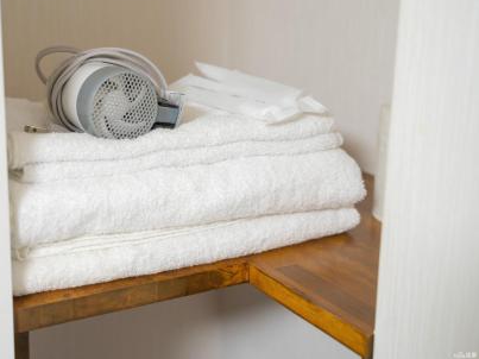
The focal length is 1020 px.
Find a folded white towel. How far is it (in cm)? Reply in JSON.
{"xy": [183, 195], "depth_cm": 101.0}
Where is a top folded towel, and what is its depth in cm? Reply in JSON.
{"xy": [156, 144], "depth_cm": 102.0}
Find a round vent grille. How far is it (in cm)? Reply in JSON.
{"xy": [125, 106], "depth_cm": 101.6}
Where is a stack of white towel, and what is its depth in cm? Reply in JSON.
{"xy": [168, 195], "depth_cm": 100.2}
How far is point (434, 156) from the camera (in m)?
0.756
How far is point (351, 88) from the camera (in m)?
1.323
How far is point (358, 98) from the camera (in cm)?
131.3
